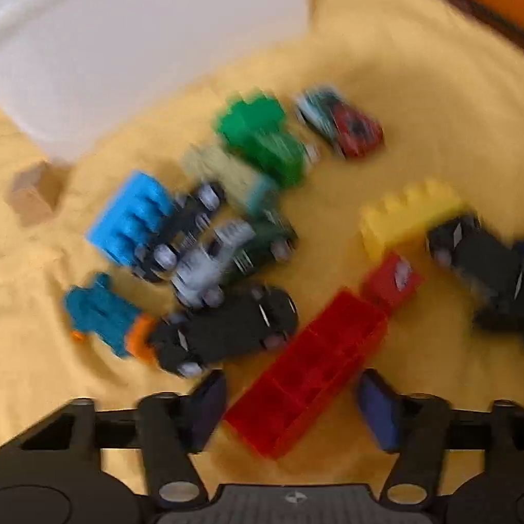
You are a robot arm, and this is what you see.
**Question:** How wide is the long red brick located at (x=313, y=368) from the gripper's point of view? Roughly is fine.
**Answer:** 3 cm.

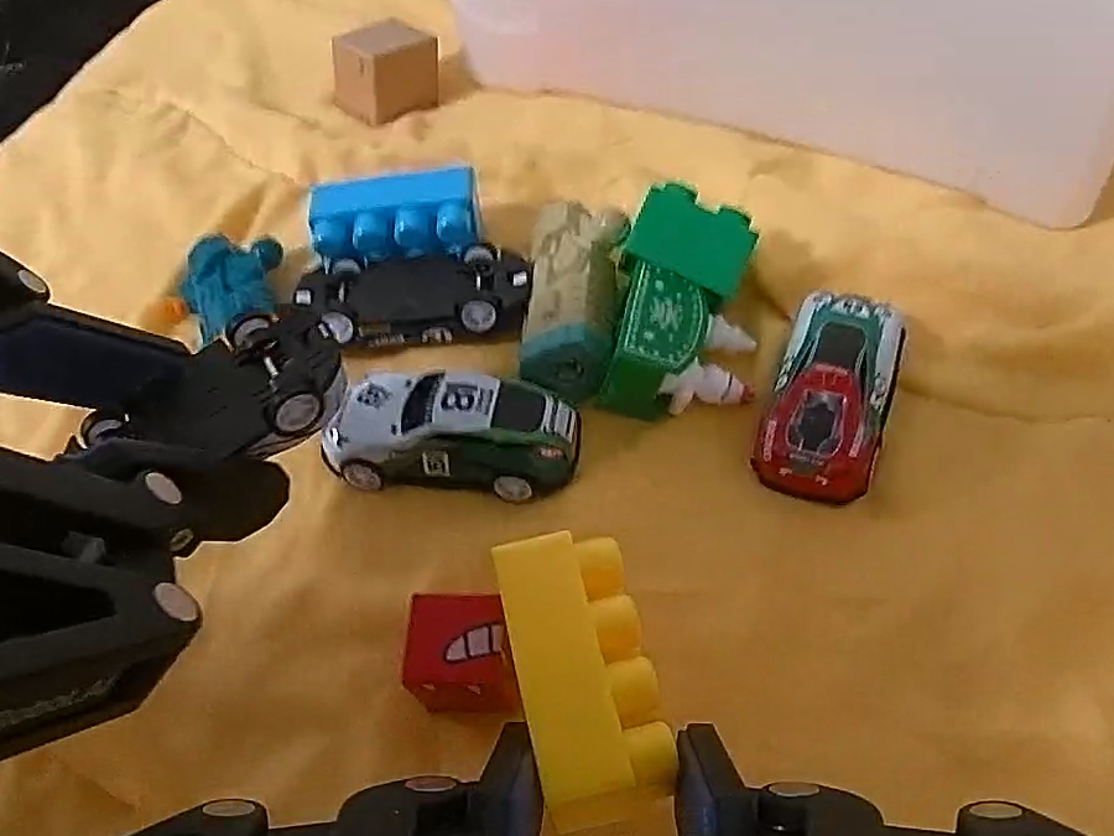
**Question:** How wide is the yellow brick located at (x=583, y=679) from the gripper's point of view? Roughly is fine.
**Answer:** 2 cm.

